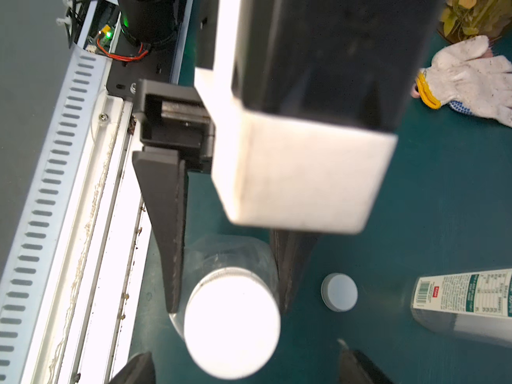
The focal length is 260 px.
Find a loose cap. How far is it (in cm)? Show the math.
Position in the image: (339, 292)
Edge pixels: (321, 292), (358, 292)
Size in the image = 358 − 321 = 37 px
Actual size ≈ 4.5 cm
Distance from the camera = focal length × actual size / size in the image = 260 × 4.5 / 37 = 31.6 cm
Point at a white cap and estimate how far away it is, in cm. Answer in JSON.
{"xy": [231, 329], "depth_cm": 10.4}
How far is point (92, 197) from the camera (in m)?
0.29
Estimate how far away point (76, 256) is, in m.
0.27
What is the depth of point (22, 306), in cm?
25.4
